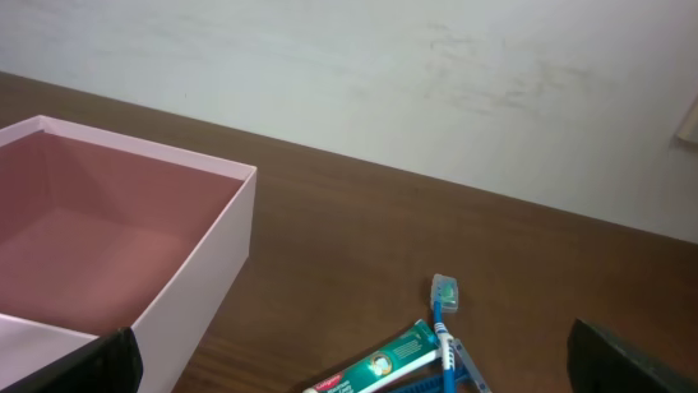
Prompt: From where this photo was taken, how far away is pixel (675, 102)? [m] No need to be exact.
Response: 0.54 m

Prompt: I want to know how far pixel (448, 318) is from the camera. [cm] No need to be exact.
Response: 37 cm

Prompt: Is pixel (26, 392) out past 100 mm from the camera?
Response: no

